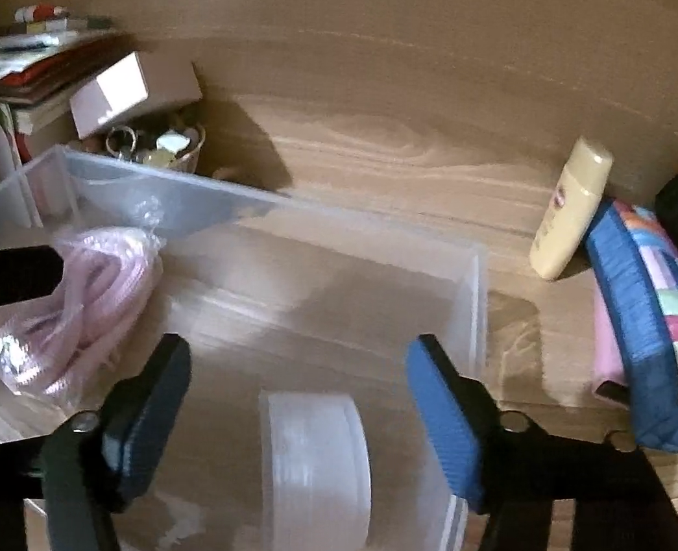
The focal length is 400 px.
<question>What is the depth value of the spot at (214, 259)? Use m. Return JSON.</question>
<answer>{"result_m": 0.219}</answer>
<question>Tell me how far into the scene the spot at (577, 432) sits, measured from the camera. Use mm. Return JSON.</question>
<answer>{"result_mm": 182}</answer>
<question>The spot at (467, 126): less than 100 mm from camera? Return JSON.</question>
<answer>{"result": false}</answer>
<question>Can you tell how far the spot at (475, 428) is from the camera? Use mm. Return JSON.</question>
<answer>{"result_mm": 80}</answer>
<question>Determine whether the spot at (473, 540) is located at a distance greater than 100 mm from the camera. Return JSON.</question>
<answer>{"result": true}</answer>
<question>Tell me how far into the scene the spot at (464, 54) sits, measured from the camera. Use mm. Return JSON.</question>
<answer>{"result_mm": 224}</answer>
